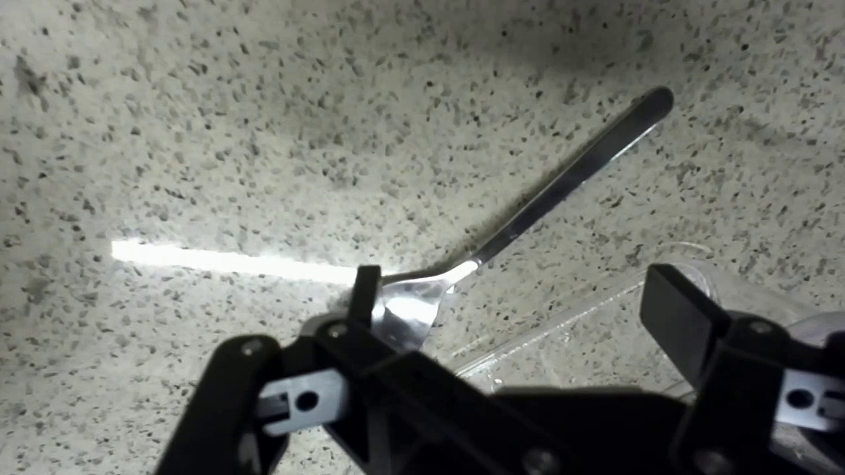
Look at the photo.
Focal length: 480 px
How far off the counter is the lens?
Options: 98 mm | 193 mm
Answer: 193 mm
